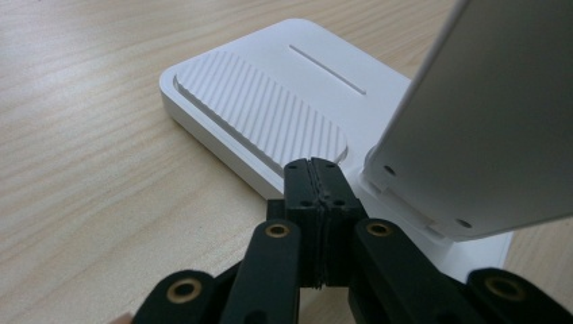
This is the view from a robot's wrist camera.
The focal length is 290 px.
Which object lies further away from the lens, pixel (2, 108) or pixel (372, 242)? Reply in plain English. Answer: I'd go with pixel (2, 108).
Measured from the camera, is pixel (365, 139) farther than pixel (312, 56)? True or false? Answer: false
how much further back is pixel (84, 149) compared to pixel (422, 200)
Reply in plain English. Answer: Pixel (84, 149) sits 62 millimetres further back.
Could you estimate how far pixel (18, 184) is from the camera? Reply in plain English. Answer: I'd estimate 120 millimetres.
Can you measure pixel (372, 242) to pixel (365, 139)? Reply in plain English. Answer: About 85 millimetres, straight-line.
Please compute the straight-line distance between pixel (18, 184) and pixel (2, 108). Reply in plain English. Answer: About 48 millimetres.
